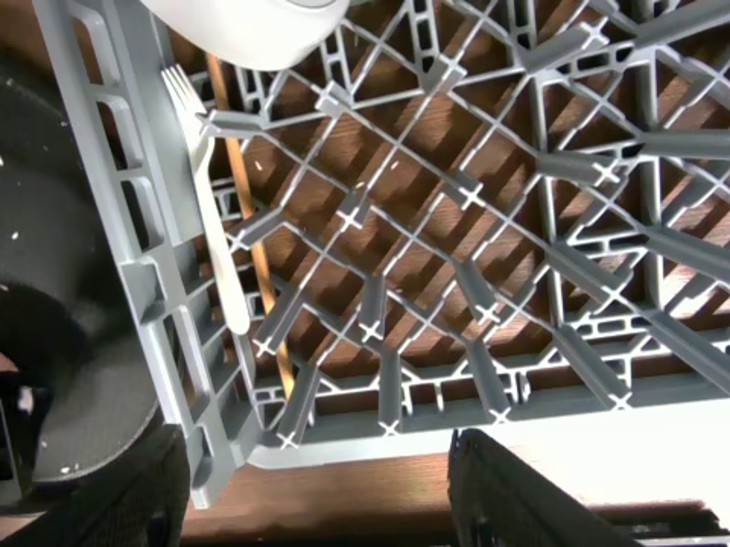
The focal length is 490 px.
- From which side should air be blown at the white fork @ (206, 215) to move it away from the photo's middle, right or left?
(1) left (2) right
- 2
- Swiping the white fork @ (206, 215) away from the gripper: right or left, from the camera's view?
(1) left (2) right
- 1
